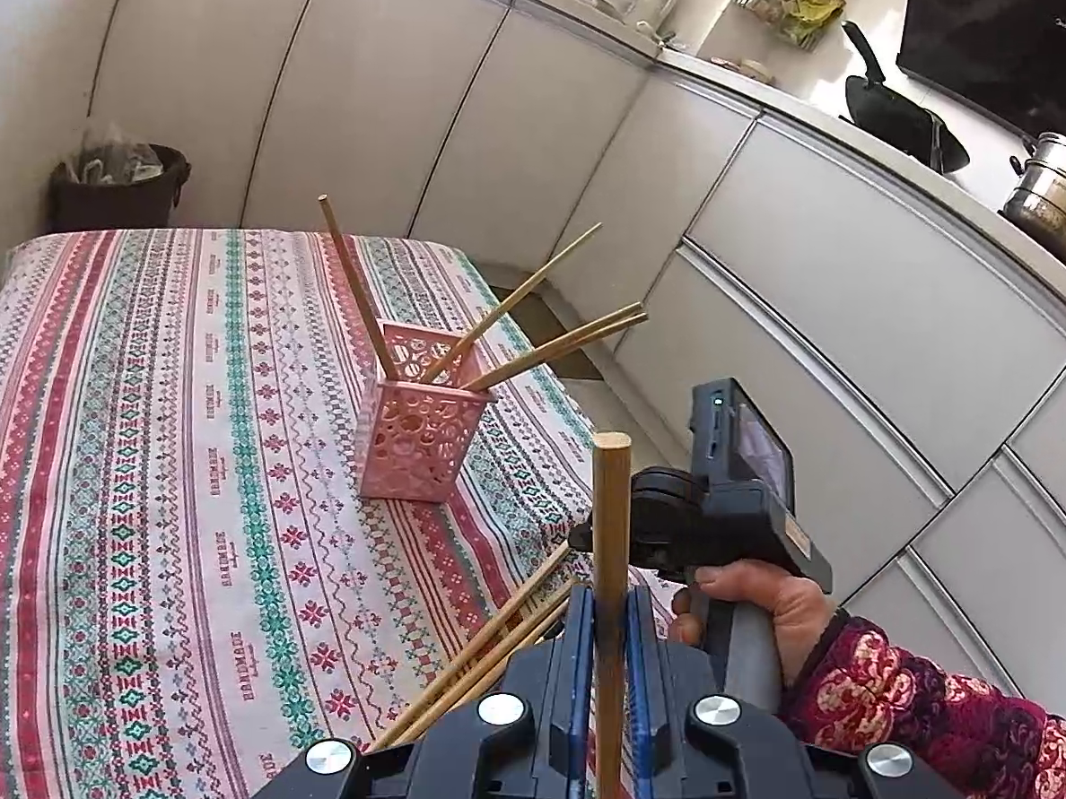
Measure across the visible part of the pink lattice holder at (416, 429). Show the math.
Physical size: about 12.1 cm
Opposite edges: (405, 499), (439, 331)
Size in the image = sqrt((439 - 405)^2 + (499 - 331)^2) = 171 px
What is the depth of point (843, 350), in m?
0.84
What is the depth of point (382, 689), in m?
0.27
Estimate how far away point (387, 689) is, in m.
0.27
